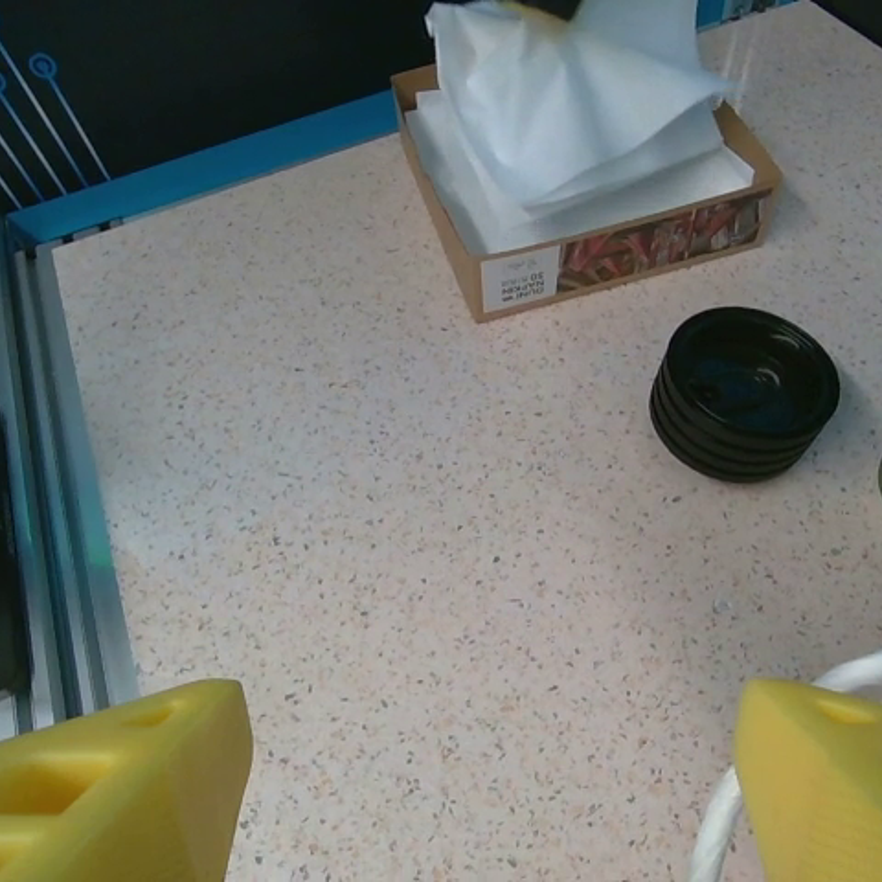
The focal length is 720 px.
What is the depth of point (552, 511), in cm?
39.9
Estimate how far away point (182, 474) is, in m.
0.43
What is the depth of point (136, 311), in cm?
50.1
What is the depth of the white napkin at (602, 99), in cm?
43.4
